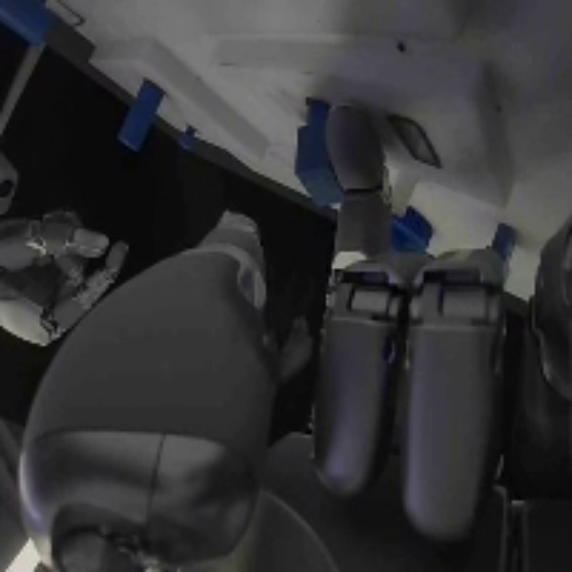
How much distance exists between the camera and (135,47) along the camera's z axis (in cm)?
20.6

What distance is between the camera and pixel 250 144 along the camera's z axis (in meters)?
0.26

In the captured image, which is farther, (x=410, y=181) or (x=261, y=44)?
(x=410, y=181)

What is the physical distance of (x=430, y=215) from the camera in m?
0.20

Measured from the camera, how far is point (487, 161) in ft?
0.31

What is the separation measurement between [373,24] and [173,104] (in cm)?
22.1

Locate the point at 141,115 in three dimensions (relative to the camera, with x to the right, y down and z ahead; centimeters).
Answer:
(-9.3, -8.4, 22.9)

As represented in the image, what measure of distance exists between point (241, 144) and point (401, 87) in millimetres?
180

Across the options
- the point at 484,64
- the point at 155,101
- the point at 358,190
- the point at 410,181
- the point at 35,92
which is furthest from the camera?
the point at 35,92

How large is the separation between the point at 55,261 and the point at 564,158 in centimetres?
41.4

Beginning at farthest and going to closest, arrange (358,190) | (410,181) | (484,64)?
(410,181) → (358,190) → (484,64)

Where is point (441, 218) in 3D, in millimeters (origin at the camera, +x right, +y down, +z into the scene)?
(82, -27, 194)

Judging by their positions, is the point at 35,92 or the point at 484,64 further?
the point at 35,92

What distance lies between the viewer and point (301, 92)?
5.11 inches

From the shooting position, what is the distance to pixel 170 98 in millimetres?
240

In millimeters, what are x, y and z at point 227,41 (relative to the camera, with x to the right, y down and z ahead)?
(-25, -80, 146)

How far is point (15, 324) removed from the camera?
0.34 metres

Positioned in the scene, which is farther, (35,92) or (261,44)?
(35,92)

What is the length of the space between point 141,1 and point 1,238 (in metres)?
0.27

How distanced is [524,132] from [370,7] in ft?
0.17

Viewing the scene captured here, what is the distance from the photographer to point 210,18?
112 mm

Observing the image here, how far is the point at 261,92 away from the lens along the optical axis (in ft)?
0.50

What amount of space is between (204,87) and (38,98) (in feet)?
3.29
